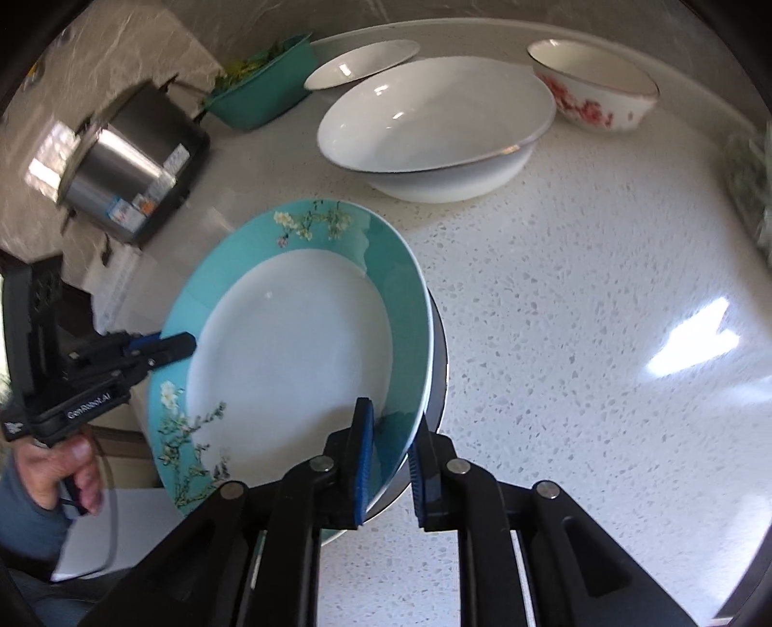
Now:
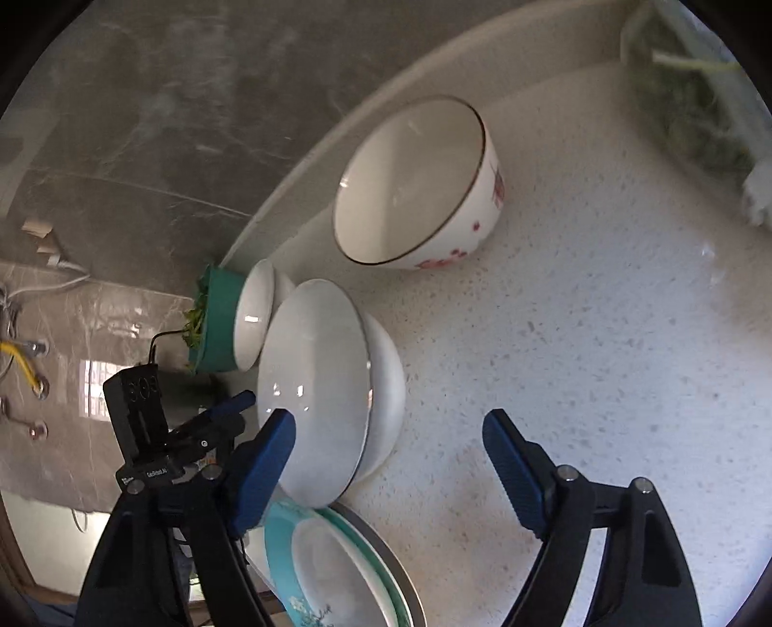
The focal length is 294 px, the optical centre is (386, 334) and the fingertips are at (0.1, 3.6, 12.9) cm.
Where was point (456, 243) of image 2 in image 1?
[614, 109]
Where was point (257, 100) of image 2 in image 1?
out of view
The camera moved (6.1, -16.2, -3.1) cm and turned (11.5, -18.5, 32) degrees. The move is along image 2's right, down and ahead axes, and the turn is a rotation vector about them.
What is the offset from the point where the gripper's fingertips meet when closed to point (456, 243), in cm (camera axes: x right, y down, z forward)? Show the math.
Match in image 1: (614, 109)
Lens distortion: too large to triangulate
Depth ≈ 13.8 cm
Right of the camera ≈ 3.5 cm
Down from the camera ≈ -4.5 cm
From the fingertips = (right, down, depth) − fingertips = (3.5, -4.5, 13.8) − (0.1, 3.6, 12.9) = (3.4, -8.1, 0.9) cm
Between the fingers? no
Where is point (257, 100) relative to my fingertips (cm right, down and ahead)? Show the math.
Match in image 1: out of view, so can't triangulate
Depth ≈ 16.5 cm
Right of the camera ≈ -10.6 cm
Down from the camera ≈ -19.2 cm
From the fingertips = (right, down, depth) − fingertips = (-10.6, -19.2, 16.5) − (0.1, 3.6, 12.9) = (-10.7, -22.8, 3.6) cm
Between the fingers? no
